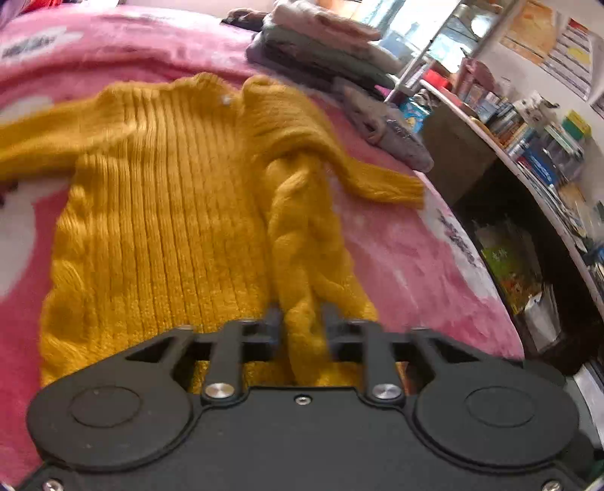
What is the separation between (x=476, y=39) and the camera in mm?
1148

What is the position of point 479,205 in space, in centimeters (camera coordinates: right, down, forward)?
(65.4, -14.3, 89.8)

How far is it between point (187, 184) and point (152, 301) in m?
0.086

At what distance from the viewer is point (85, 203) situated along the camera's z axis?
14.0 cm

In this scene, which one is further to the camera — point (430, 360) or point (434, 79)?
point (434, 79)

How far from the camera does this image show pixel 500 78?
42.37 inches

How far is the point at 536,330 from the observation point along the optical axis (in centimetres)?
63.4

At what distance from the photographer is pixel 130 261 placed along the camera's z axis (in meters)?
0.142

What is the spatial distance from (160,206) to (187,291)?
61mm

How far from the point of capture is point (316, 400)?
0.060m

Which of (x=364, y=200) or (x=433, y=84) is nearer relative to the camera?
(x=364, y=200)

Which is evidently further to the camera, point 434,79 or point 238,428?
point 434,79

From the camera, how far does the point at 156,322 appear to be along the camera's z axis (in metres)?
0.134

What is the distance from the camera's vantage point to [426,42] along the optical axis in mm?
1251

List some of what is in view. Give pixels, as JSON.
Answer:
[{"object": "pink flowered blanket", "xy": [408, 257]}, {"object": "mustard cable-knit sweater", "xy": [162, 212]}]

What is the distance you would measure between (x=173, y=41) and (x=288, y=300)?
533 mm

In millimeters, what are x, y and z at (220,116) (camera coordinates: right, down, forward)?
(-78, -119, 236)

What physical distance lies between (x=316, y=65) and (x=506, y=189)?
32.67 inches
